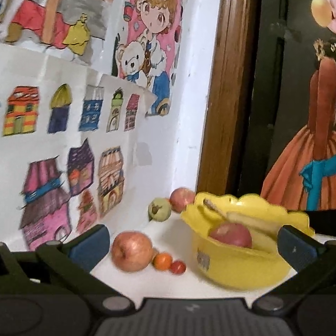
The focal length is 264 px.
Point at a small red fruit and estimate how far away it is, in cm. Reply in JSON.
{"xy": [177, 266], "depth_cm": 39.4}
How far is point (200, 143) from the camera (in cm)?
68.3
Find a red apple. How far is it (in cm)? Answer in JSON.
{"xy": [231, 235], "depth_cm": 35.2}
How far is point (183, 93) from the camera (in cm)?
65.9
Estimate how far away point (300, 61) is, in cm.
85.7
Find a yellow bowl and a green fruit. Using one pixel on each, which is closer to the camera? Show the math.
Yellow bowl: at (262, 272), depth ≈ 32.8 cm
Green fruit: at (159, 209), depth ≈ 56.4 cm
Depths: 32.8 < 56.4
Closer: yellow bowl
